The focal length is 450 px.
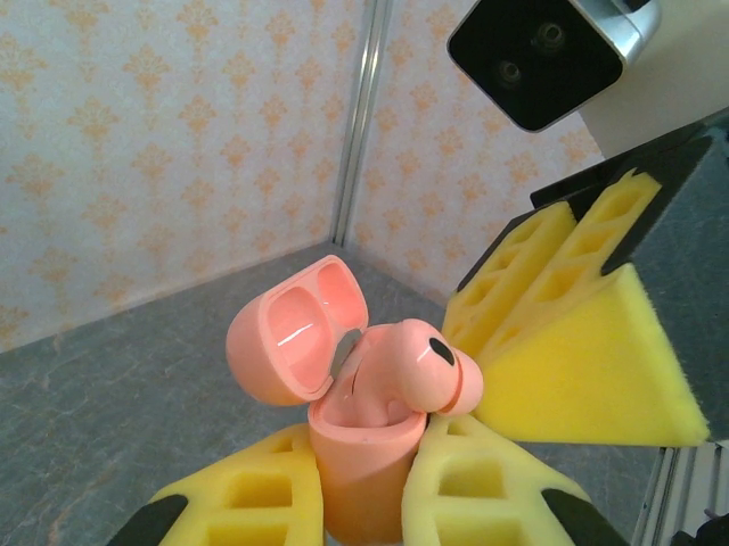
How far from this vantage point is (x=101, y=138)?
56.8cm

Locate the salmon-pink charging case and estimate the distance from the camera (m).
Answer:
(359, 466), 0.072 m

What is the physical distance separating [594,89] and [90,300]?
70.8 centimetres

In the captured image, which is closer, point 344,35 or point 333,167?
point 344,35

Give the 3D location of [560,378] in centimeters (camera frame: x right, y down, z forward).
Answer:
(3.8, 2.0, 8.4)

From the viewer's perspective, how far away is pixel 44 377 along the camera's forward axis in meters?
0.55

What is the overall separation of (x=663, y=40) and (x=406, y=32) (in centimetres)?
77.9

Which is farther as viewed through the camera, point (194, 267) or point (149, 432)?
point (194, 267)

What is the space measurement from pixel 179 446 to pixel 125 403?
0.316 feet

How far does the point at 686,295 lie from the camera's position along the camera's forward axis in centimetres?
7.9

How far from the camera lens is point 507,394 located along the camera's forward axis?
8.9cm

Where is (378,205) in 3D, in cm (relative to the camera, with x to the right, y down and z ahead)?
(4.2, -14.6, 95.2)

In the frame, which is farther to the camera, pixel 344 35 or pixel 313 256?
pixel 313 256

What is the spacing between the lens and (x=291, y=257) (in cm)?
91.4

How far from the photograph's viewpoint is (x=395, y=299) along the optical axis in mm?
848

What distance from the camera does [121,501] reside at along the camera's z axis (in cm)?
44.3

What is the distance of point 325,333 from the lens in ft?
0.31

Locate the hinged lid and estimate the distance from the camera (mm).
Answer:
[291,342], 87 mm

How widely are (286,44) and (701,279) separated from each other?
0.75 metres
